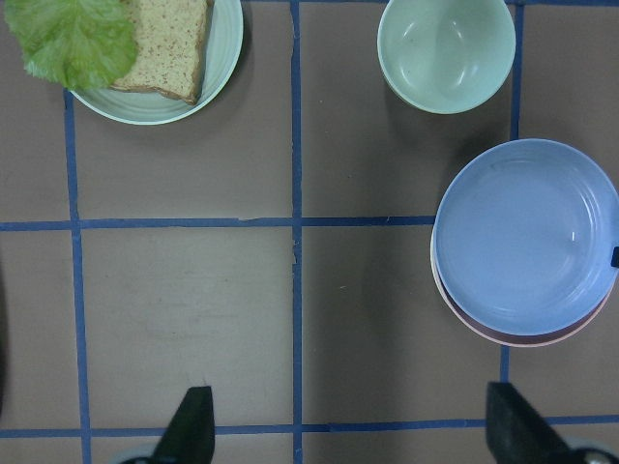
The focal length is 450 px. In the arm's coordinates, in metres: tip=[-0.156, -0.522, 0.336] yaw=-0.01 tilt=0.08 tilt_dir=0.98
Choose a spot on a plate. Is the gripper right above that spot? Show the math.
Plate: pixel (527, 221)
Where the gripper would land: (312, 271)
Error right in the picture ≈ 0.242 m
Error up in the picture ≈ 0.051 m
Picture right, in the arm's axes = (cos(yaw), sin(yaw)) = (cos(-0.01), sin(-0.01)) = (1.000, -0.010)
Picture up, in the arm's axes = (-sin(yaw), cos(yaw)) = (0.010, 1.000)
Move = error right · picture right + error up · picture up = 0.242 · (1.000, -0.010) + 0.051 · (0.010, 1.000) = (0.243, 0.049) m
Target = tip + move = (-0.156, -0.522) + (0.243, 0.049) = (0.087, -0.473) m
Distance to move = √(0.243² + 0.049²) = 0.248 m
Lined up (within 0.02 m)? 0.248 ≥ 0.02, so no
